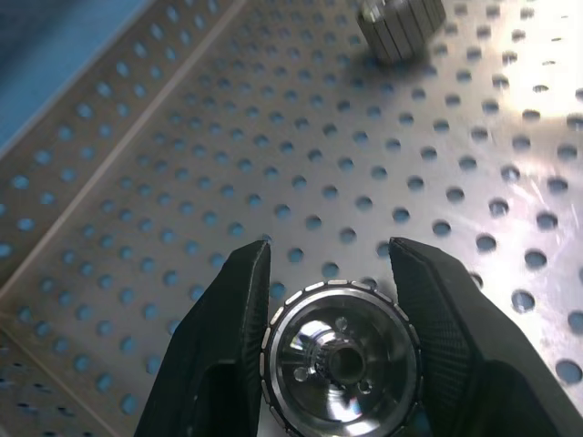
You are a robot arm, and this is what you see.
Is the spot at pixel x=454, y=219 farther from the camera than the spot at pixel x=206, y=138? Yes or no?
No

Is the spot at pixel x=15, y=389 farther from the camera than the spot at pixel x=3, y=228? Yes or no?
No

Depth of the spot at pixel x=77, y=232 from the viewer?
I'd estimate 178 millimetres.

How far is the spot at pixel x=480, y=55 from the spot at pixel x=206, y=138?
Straight line: 140 millimetres.

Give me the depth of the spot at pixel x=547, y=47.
158 millimetres, roughly.

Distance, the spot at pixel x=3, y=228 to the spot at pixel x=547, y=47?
Looks like 264 millimetres.

